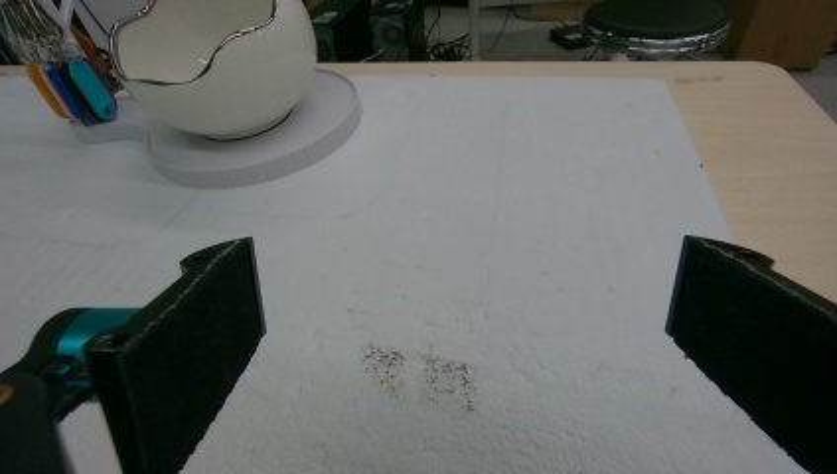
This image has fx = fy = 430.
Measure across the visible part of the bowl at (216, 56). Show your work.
True size ≈ 12.7 cm
Edges: (117, 70), (312, 70)
Size in the image = 312 − 117 = 195 px
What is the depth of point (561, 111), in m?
0.326
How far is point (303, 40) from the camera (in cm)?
29.0
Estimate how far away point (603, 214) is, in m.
0.240
